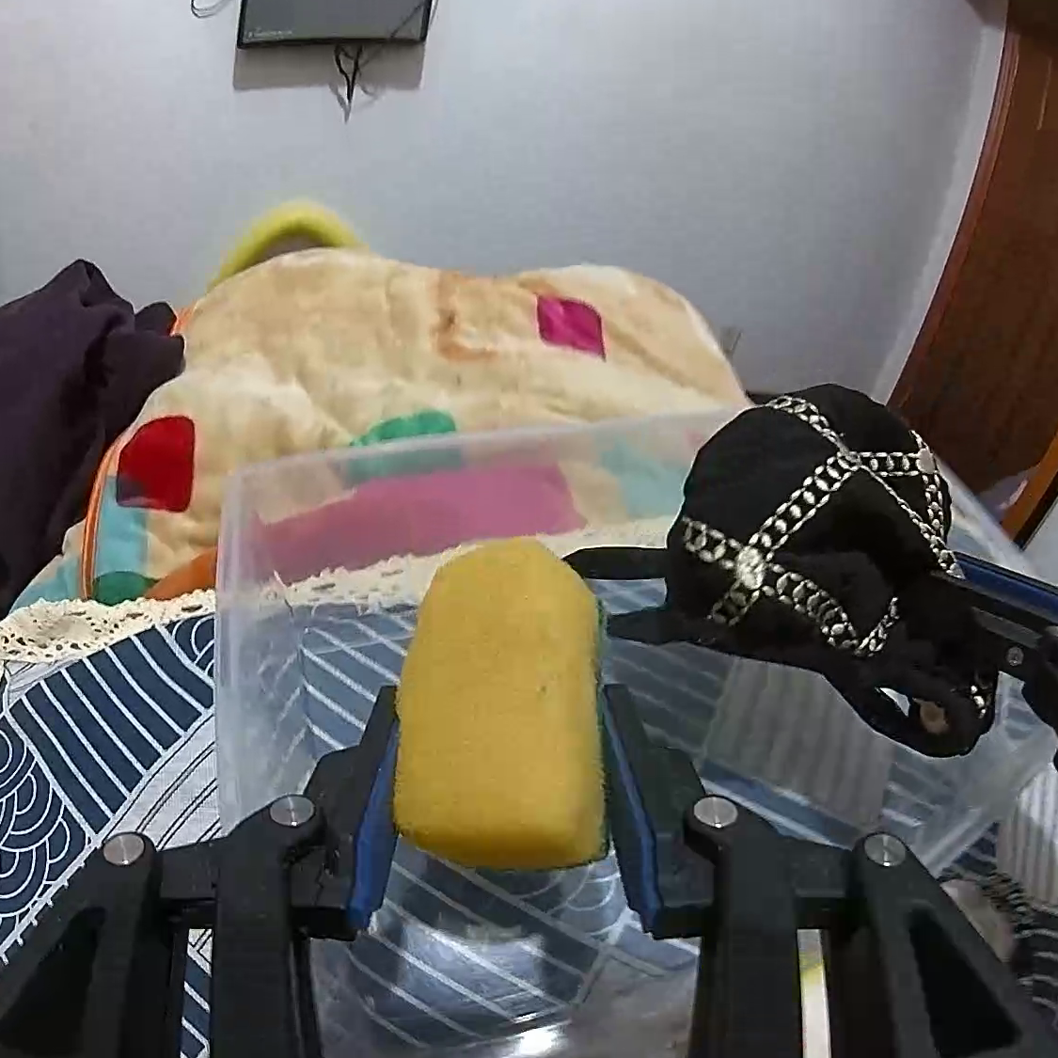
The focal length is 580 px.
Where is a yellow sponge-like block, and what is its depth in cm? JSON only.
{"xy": [497, 702], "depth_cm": 9.5}
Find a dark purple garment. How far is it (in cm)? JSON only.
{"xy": [80, 341], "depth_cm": 39.2}
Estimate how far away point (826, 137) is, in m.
1.184
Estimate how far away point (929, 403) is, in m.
1.727
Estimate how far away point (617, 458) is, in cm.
19.4
